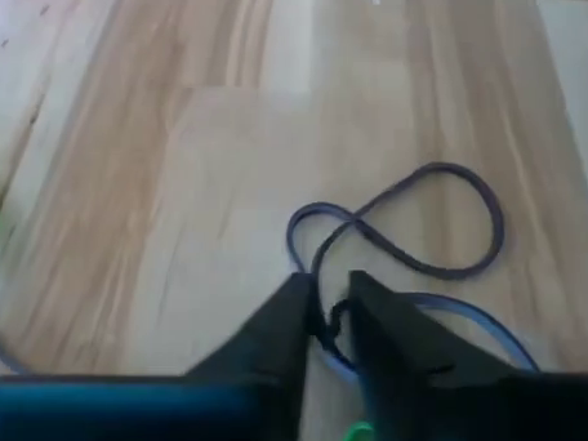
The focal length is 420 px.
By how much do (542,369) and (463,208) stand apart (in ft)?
0.15

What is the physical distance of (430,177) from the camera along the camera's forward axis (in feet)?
0.41

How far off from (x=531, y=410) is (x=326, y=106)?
0.370 feet

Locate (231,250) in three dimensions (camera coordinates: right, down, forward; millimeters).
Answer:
(-17, 8, 115)

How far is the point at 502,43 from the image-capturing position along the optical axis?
0.486ft

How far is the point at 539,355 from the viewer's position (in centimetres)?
10.5

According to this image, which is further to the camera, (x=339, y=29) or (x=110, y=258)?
(x=339, y=29)

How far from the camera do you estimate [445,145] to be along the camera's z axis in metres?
0.13

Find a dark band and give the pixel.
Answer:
(421,230)

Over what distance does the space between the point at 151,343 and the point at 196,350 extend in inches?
0.46

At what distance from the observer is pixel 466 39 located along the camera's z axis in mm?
149

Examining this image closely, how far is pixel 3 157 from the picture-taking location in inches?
4.98

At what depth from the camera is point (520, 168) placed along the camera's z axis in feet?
0.42

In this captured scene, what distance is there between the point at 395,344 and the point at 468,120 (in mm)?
93

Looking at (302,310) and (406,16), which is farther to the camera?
(406,16)

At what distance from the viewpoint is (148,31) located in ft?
0.49

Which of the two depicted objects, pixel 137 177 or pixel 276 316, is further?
pixel 137 177

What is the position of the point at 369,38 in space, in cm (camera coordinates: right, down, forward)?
(2.7, -6.5, 14.8)
